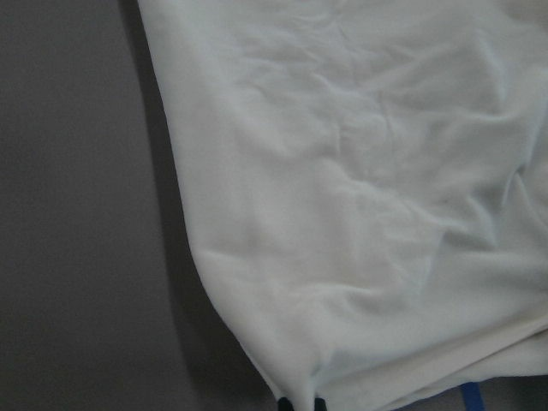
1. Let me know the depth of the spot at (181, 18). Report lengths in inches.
7.3 inches
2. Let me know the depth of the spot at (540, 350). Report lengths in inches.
7.7 inches
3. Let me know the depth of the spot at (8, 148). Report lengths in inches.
6.5 inches
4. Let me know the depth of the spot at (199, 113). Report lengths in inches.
7.0 inches
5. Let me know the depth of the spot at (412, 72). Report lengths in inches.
8.3 inches
